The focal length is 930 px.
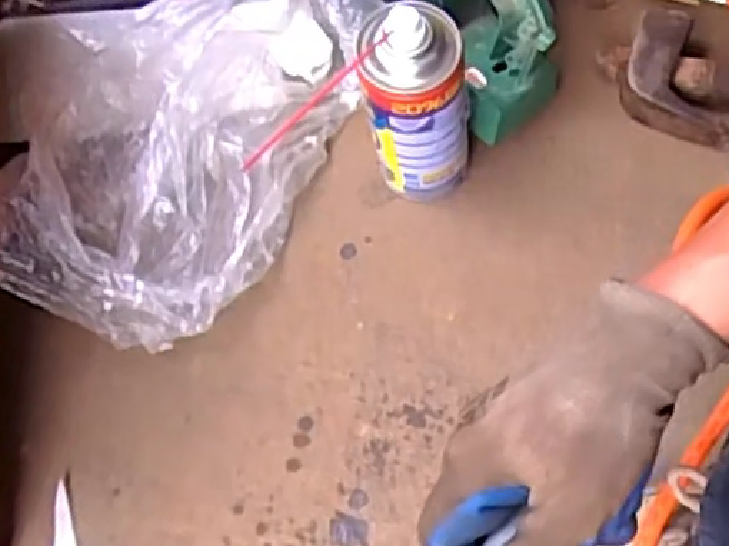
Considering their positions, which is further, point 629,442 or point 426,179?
point 426,179

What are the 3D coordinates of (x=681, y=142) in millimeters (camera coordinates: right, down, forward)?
(240, -99, 679)

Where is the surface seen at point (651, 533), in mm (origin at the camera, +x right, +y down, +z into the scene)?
(161, 147, 511)

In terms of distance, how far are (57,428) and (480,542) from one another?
0.374 m

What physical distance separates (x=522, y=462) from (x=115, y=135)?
440 millimetres

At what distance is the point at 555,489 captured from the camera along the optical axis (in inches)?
13.66

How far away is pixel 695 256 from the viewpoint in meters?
0.358

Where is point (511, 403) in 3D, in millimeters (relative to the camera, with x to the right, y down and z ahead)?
(58, 52, 367)

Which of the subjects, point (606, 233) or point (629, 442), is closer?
point (629, 442)

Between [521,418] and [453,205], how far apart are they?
0.331 meters

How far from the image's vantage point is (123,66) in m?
0.685

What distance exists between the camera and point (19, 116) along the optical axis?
730 mm

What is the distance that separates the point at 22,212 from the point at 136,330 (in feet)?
0.330

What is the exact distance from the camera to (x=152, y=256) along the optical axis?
26.00 inches

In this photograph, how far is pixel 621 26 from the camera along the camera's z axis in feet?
2.360

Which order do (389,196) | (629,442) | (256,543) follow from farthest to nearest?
(389,196) > (256,543) > (629,442)

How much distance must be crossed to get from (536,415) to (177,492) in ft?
1.143

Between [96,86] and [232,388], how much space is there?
0.230 metres

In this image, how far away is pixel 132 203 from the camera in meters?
0.669

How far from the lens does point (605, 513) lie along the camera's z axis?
1.125 feet

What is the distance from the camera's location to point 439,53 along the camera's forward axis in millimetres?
538

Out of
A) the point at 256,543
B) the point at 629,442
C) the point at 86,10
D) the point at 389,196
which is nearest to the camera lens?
the point at 629,442
